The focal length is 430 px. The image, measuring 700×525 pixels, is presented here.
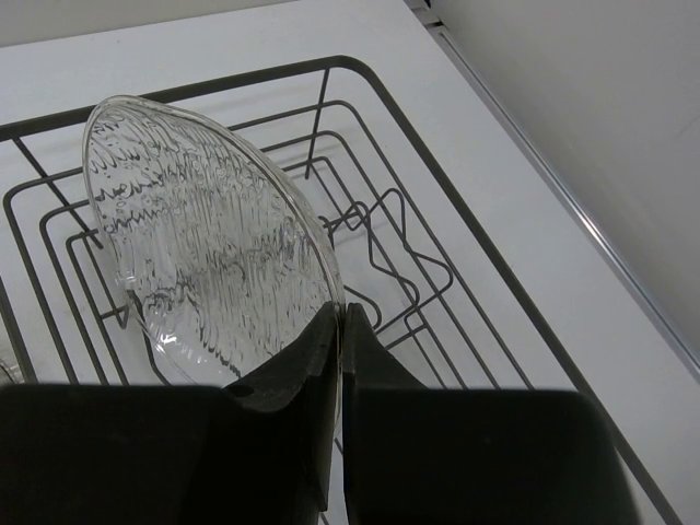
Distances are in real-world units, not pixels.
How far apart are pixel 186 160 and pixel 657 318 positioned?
510 millimetres

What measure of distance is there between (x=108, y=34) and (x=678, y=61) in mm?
535

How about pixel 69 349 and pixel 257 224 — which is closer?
pixel 257 224

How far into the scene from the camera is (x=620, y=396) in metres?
0.391

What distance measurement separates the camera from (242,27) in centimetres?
44.2

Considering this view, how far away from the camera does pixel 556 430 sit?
0.103 ft

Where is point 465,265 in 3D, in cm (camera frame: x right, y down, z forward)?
(9.9, 0.6, 40.1)

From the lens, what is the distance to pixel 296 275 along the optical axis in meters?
0.159

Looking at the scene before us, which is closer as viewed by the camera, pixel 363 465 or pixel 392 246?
pixel 363 465

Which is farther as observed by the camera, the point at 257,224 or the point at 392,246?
the point at 392,246

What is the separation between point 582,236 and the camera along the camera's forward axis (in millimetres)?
459

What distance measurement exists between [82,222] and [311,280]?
23.5 centimetres

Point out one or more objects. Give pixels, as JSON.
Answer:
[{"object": "clear bumpy rounded-square plastic plate", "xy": [208, 241]}]

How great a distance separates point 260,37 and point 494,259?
0.342 metres

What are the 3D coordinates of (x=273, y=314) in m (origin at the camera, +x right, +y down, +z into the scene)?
(-0.034, 0.022, 0.170)

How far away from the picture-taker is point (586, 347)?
0.402 m

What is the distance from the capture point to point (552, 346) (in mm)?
265

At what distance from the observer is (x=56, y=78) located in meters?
0.361
